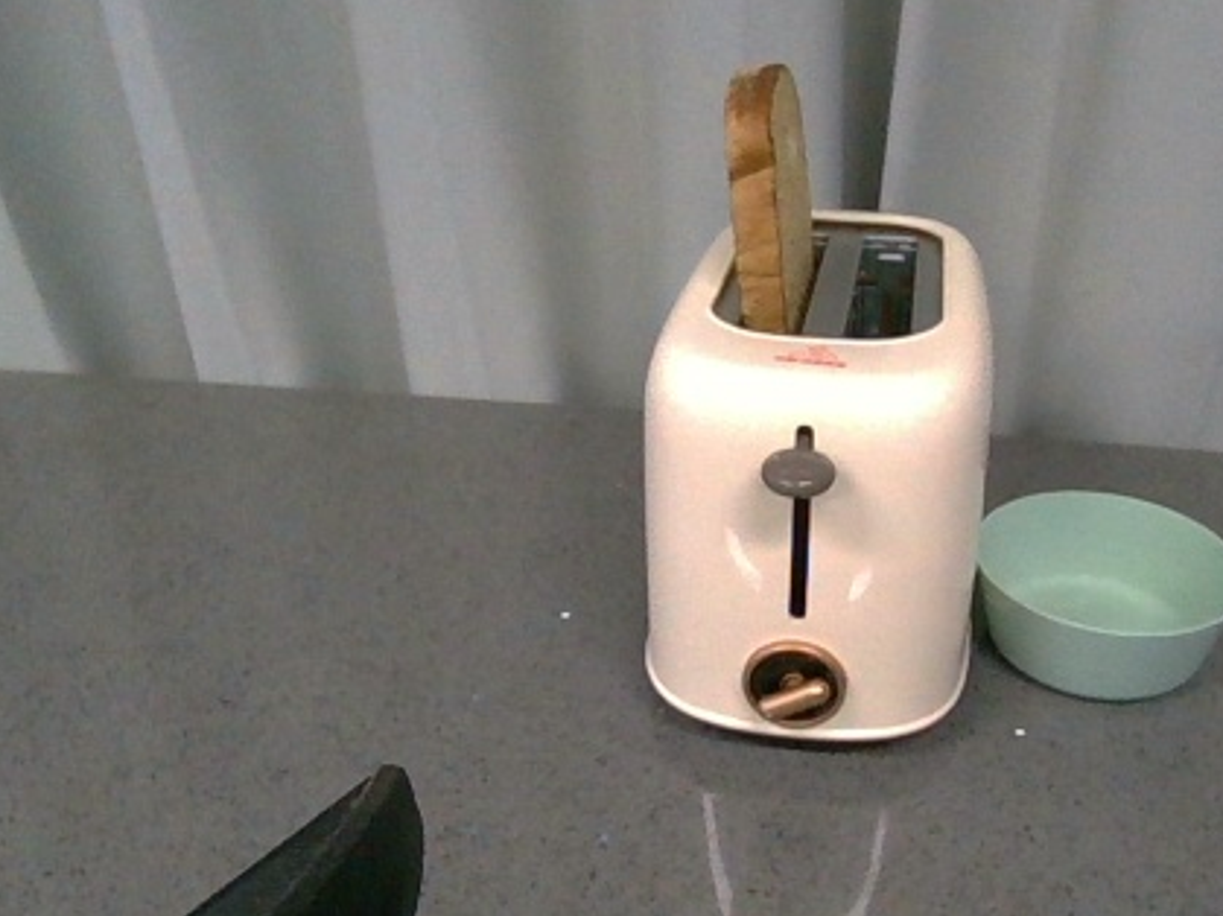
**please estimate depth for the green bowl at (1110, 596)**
Approx. 572 mm

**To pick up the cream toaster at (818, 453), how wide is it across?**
Approx. 121 mm

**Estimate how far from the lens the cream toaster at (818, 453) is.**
Approx. 377 mm

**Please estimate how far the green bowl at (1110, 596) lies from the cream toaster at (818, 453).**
Approx. 253 mm

